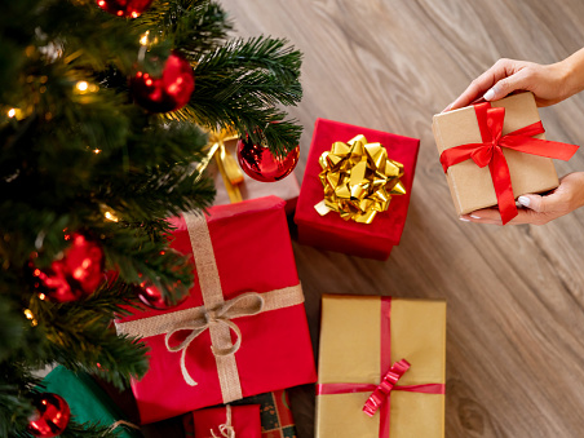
The length of the red bauble ornament seen at (73, 271) is about 75 millimetres.
For the red satin ribbon seen at (498, 156), the width is 171 millimetres.
Along the camera's viewing axis, the red satin ribbon seen at (498, 156) is 1002 millimetres out.
